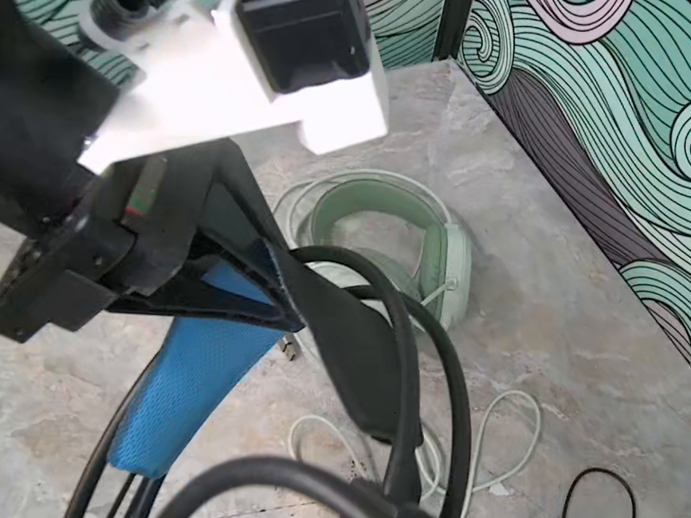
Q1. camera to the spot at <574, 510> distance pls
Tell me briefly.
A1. 0.492 metres.

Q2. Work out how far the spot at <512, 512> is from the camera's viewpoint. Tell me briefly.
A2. Looks like 0.489 metres.

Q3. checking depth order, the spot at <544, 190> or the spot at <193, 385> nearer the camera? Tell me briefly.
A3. The nearer one is the spot at <193, 385>.

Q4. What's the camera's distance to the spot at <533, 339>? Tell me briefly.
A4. Looks like 0.601 metres.

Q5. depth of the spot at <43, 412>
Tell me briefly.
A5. Its depth is about 0.528 metres.

